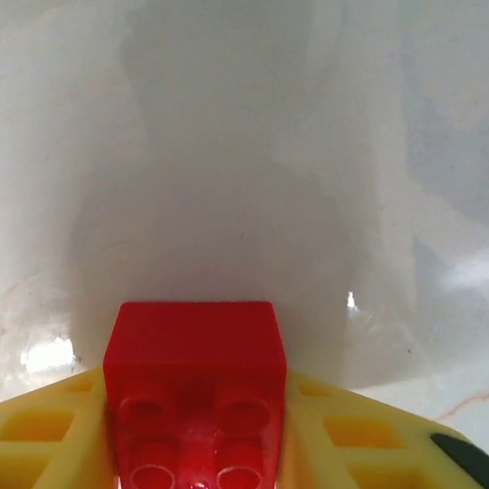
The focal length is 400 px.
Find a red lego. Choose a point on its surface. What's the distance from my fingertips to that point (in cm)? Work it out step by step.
Where the fingertips would meet: at (197, 387), depth ≈ 9.4 cm
Red lego: at (195, 371), depth ≈ 7.0 cm
Forward = object depth − fingertip depth = 7.0 − 9.4 = -2.4 cm
Right of the fingertips ≈ -0.1 cm
Down from the fingertips ≈ -1.2 cm
Total distance = √(forward² + right² + down²) = √((-2.4)² + (-0.1)² + (-1.2)²) = 2.7 cm
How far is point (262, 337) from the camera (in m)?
0.07
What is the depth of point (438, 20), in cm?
6.1
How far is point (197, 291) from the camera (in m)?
0.08
